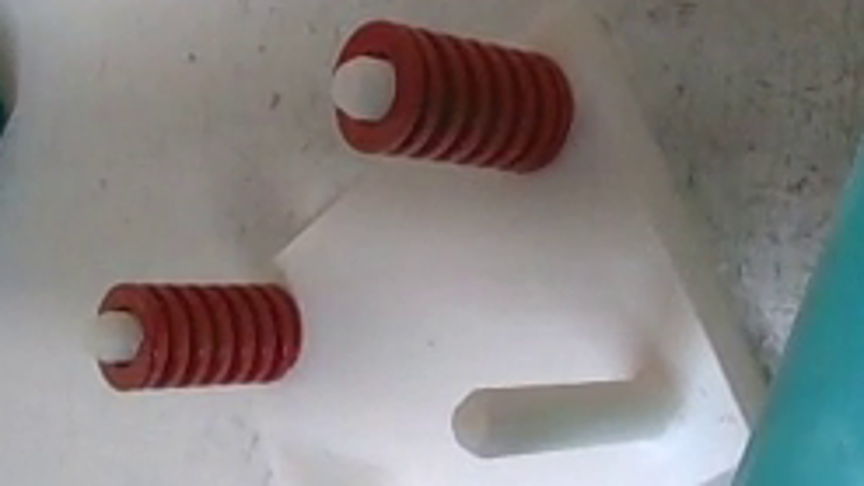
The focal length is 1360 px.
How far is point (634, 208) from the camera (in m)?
0.31
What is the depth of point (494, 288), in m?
0.34
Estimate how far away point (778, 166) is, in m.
0.30
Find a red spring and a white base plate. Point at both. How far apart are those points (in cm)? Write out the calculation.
Red spring: pixel (470, 103), depth ≈ 30.3 cm
White base plate: pixel (445, 284), depth ≈ 35.9 cm
Gap in the image plane ≈ 4.3 cm
Depth gap = 35.9 - 30.3 = 5.6 cm
Total distance = √(gap in the image plane² + depth gap²) = √(4.3² + 5.6²) = 7.1 cm
